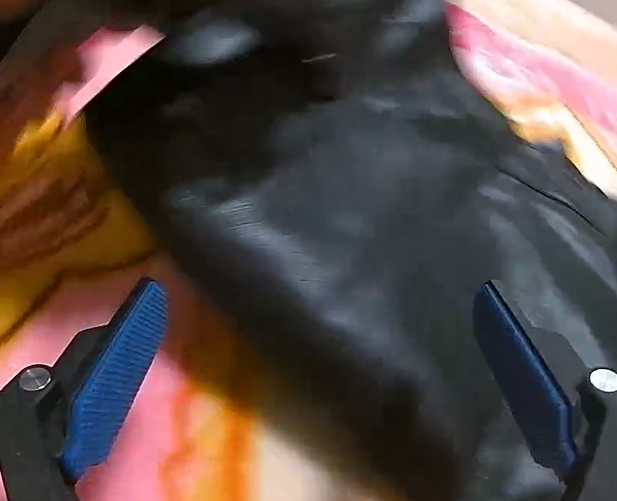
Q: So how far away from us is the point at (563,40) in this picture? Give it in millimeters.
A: 752 millimeters
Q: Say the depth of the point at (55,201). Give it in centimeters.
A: 20.1 centimeters
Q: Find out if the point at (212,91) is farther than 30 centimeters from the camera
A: no
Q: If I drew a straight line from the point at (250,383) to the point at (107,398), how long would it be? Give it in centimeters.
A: 9.2 centimeters
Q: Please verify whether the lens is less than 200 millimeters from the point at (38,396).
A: yes
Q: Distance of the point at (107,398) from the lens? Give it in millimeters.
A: 82 millimeters
